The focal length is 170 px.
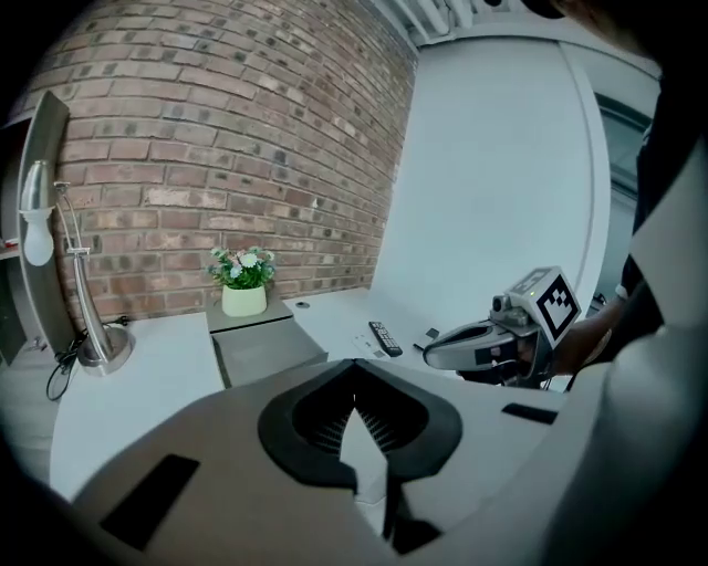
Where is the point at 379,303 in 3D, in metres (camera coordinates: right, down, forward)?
(0.148, 0.122, 0.844)

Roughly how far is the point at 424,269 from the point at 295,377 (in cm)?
91.5

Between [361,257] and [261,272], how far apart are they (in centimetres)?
60.0

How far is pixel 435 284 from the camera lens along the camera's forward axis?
840 millimetres

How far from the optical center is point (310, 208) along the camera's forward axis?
607 millimetres

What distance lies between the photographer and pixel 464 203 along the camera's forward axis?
0.701m

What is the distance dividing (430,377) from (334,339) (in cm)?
45.2

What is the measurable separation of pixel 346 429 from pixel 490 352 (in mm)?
271

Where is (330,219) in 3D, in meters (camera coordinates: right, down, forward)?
(-0.089, -0.260, 0.692)

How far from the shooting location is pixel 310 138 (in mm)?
490

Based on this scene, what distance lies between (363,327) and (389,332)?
102 mm

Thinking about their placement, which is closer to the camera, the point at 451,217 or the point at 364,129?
the point at 364,129

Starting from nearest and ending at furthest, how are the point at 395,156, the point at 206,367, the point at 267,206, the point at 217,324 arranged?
the point at 206,367, the point at 217,324, the point at 267,206, the point at 395,156

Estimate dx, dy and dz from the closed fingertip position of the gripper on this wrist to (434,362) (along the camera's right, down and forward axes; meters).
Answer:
(0.092, 0.046, 0.067)

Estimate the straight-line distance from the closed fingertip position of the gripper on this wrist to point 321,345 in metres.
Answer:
0.381

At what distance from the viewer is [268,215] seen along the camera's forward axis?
50.2 cm

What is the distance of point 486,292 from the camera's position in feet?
2.201

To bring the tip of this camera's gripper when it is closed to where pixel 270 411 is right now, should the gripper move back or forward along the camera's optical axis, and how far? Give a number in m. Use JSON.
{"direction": "back", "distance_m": 0.063}

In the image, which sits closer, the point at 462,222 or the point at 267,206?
the point at 267,206

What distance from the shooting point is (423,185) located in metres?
0.828

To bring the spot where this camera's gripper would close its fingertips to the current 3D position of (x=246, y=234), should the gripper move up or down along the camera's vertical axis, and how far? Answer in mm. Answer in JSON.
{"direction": "up", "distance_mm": 196}

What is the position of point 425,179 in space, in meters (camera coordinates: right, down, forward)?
(0.419, -0.566, 0.815)

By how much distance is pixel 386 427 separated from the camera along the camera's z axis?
68 mm

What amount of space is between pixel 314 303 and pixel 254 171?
0.529 m

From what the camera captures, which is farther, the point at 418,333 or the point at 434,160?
the point at 434,160

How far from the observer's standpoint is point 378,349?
0.486 m

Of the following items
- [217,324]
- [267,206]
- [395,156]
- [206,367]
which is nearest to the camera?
[206,367]
